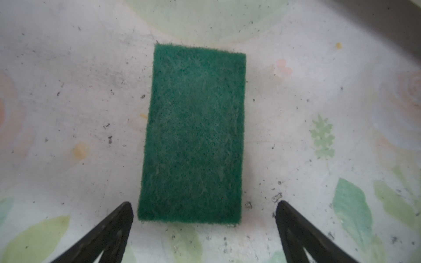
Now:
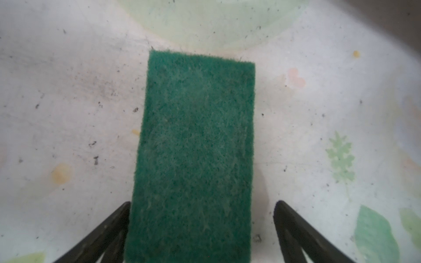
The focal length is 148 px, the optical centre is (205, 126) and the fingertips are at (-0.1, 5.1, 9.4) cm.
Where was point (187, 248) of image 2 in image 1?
[188, 207]
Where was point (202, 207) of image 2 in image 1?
[200, 174]
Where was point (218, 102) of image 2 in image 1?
[214, 88]
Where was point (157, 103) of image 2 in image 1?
[162, 89]
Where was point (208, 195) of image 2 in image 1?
[205, 164]
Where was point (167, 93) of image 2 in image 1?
[171, 80]
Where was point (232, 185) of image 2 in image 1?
[226, 156]
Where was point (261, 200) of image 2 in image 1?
[252, 173]
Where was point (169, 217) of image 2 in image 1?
[173, 181]
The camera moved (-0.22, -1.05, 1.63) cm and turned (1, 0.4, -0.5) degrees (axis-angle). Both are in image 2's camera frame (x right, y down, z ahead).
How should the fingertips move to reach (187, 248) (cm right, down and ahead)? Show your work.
Same point in image 1: (188, 207)
Lens distortion: small
With the camera's turn undone = (188, 207) rotated by (-1, -0.4, 0.5) degrees = (186, 210)
Parallax in y = 210 − 248 = -38 px
Pixels from centre = 210 − 126 = 84 px
Depth = (focal length × move down − pixels from centre × move ahead) ÷ parallax = (148 × (-1.05) − 84 × 1.63) ÷ (-38) = (-155.4 − 136.92) ÷ (-38) = -292.32 ÷ (-38) = 7.7 cm
Right of the camera ≈ -0.9 cm
Down from the camera ≈ 5.9 cm
From the fingertips = (right, down, depth) − fingertips = (-0.9, 5.9, 7.7) − (-0.1, 5.1, 9.4) = (-0.8, 0.8, -1.7) cm
Between the fingers? yes
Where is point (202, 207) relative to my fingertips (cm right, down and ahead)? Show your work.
Same point in image 1: (200, 174)
Lens distortion: small
With the camera's turn undone = (200, 174) rotated by (-1, -0.4, 0.5) degrees = (199, 177)
Parallax in y = 177 − 207 = -30 px
Pixels from centre = 177 − 126 = 51 px
Depth = (focal length × move down − pixels from centre × move ahead) ÷ parallax = (148 × (-1.05) − 51 × 1.63) ÷ (-30) = (-155.4 − 83.13) ÷ (-30) = -238.53 ÷ (-30) = 8.0 cm
Right of the camera ≈ -0.2 cm
Down from the camera ≈ 4.1 cm
From the fingertips = (right, down, depth) − fingertips = (-0.2, 4.1, 8.0) − (-0.1, 5.1, 9.4) = (-0.1, -1.0, -1.4) cm
Between the fingers? maybe
